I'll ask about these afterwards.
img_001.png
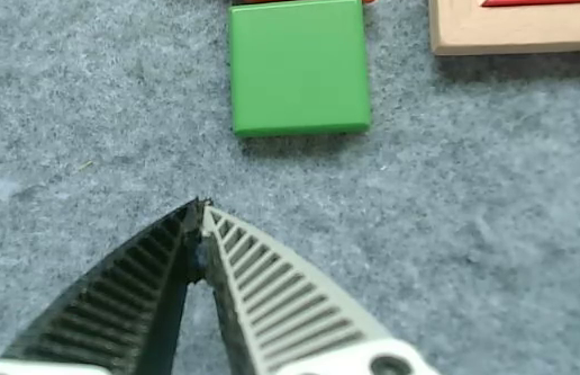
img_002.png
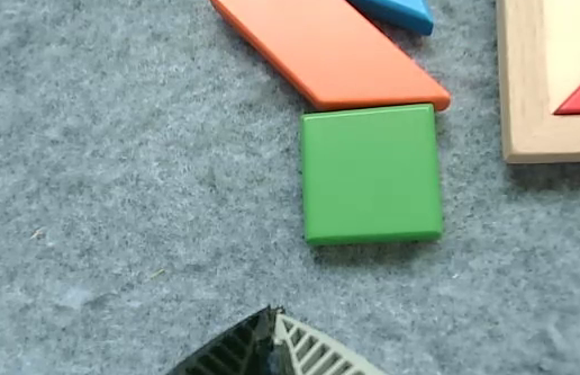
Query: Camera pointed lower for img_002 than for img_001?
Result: No
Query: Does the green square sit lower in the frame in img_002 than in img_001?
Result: Yes
